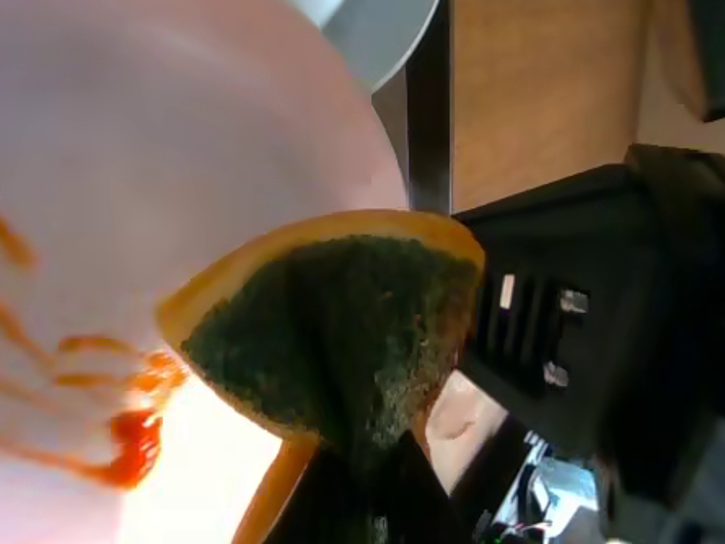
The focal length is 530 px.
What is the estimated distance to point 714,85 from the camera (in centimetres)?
10.3

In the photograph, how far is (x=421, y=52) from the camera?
22.8 centimetres

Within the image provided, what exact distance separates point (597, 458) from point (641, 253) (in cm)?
5.5

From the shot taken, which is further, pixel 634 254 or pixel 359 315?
pixel 634 254

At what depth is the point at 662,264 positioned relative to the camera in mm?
115

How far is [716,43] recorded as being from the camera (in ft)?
0.330

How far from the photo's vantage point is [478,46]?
280mm

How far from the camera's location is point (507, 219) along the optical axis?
0.140m

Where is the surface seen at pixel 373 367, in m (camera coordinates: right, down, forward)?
(0.002, 0.015, 0.086)

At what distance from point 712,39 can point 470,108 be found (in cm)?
19.3

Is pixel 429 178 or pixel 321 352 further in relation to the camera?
pixel 429 178

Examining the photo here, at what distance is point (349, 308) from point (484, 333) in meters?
0.078

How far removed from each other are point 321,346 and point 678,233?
84 millimetres

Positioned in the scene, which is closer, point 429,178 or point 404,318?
point 404,318

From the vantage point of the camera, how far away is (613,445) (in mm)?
127

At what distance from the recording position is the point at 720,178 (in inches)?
5.42

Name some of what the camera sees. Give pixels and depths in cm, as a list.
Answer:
- sauce (131, 443): 12.4 cm

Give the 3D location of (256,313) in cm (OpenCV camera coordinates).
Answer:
(-1.7, 0.7, 8.5)
